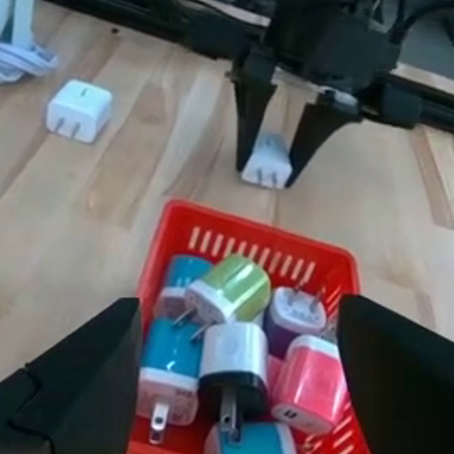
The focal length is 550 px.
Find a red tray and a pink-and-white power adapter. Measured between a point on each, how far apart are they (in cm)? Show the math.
Red tray: pixel (197, 231), depth ≈ 31.4 cm
Pink-and-white power adapter: pixel (310, 395), depth ≈ 23.8 cm
Gap across the image ≈ 8.7 cm
Depth gap = 31.4 − 23.8 = 7.6 cm
Total distance = √(gap across the image² + depth gap²) = √(8.7² + 7.6²) = 11.6 cm
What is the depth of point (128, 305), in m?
0.102
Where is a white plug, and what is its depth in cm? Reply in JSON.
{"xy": [78, 110], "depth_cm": 41.9}
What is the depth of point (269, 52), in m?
0.389
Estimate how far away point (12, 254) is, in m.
0.329
